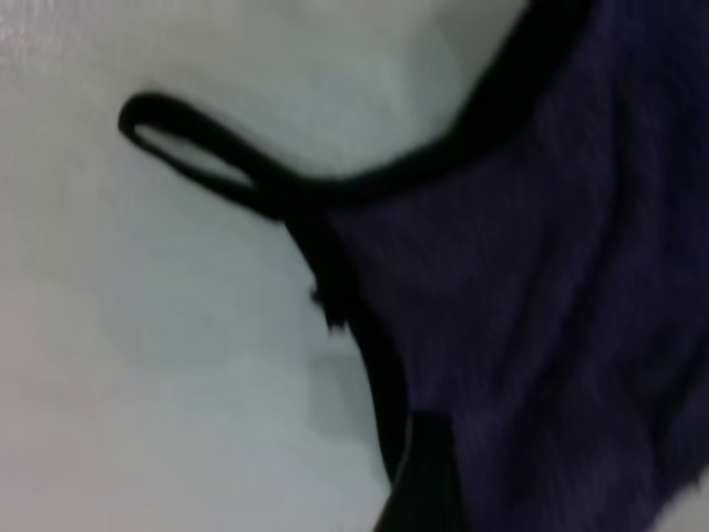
The estimated depth of the rag seen at (554, 278) from the camera is 16.1 cm.
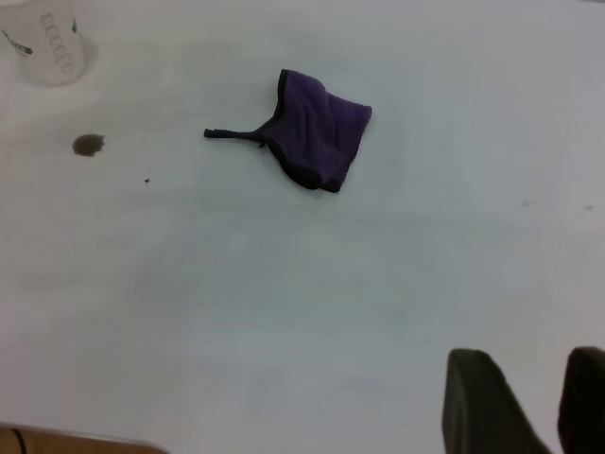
The estimated depth of the rag seen at (316, 132) from the camera is 60.9 cm.
